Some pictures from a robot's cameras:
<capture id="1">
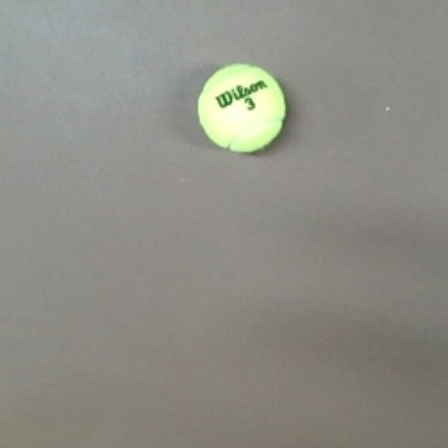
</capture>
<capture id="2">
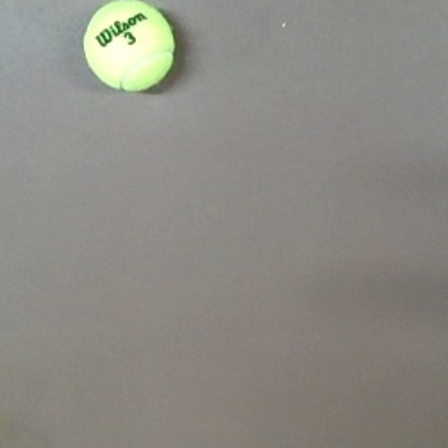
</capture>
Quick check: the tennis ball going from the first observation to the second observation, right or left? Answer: left
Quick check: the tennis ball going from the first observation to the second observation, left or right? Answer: left
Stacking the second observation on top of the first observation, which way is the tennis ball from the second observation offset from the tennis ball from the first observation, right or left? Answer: left
